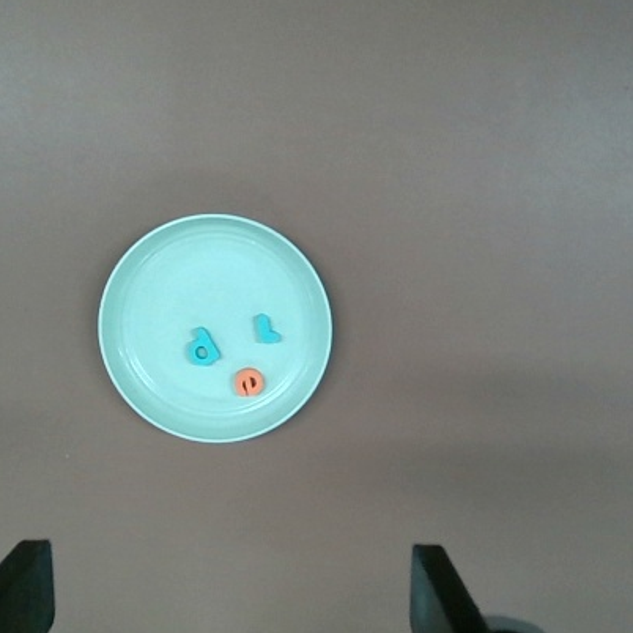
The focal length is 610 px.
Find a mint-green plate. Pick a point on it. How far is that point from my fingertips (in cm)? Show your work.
Where the fingertips would meet: pixel (237, 558), depth ≈ 16.4 cm
Mint-green plate: pixel (202, 271), depth ≈ 52.8 cm
Forward = object depth - fingertip depth = 52.8 - 16.4 = 36.4 cm
Right of the fingertips ≈ -5.5 cm
Down from the fingertips ≈ -11.6 cm
Straight-line distance = √(forward² + right² + down²) = √(36.4² + (-5.5)² + (-11.6)²) = 38.6 cm
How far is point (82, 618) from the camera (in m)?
0.60
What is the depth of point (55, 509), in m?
0.58
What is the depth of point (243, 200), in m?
0.52
